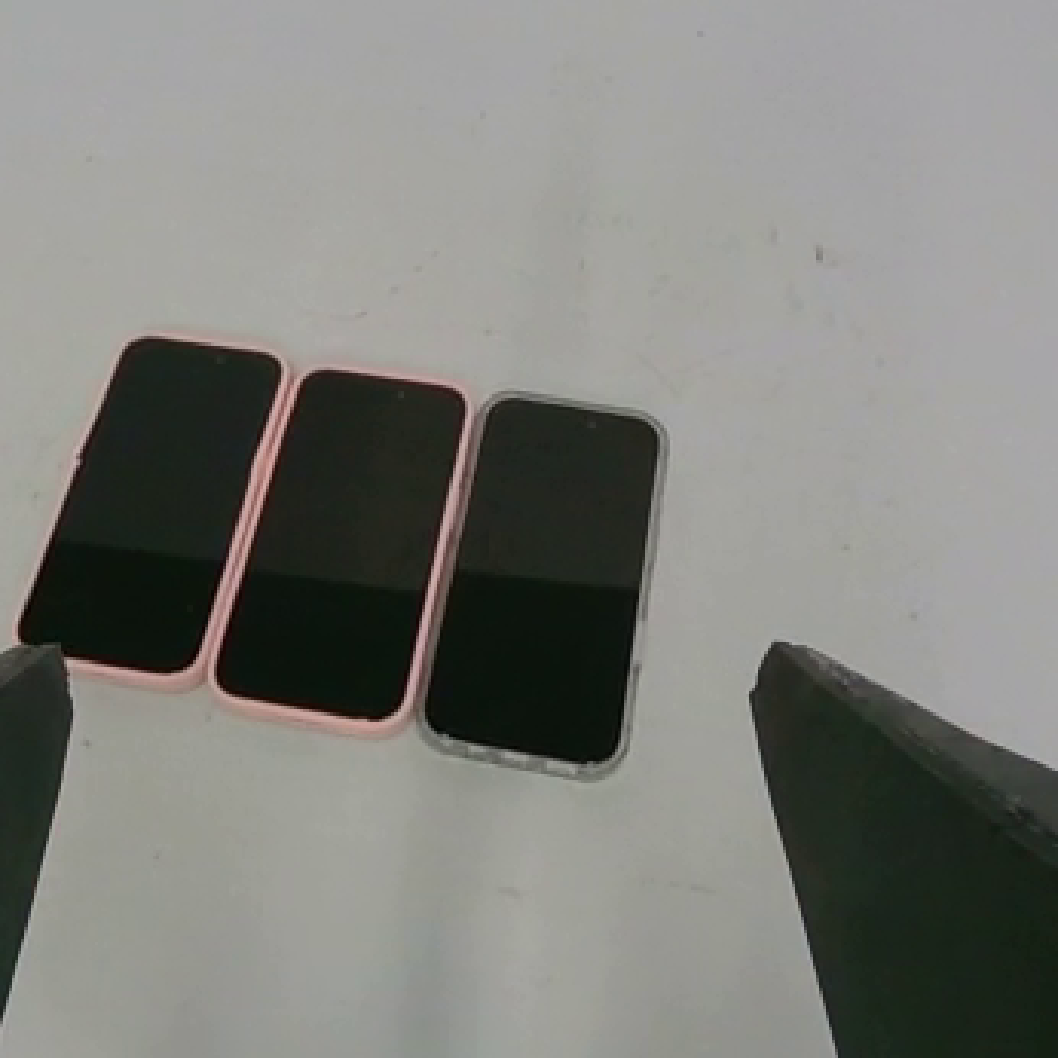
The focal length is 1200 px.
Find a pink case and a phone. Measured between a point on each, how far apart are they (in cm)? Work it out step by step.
Pink case: at (441, 558), depth ≈ 45.3 cm
Phone: at (347, 548), depth ≈ 45.6 cm
Gap in the image plane ≈ 3.6 cm
Depth gap = 45.6 − 45.3 = 0.3 cm
Distance = √(gap in the image plane² + depth gap²) = √(3.6² + 0.3²) = 3.6 cm
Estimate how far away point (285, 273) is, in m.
0.53
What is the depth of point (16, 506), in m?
0.48
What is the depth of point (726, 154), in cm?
56.2
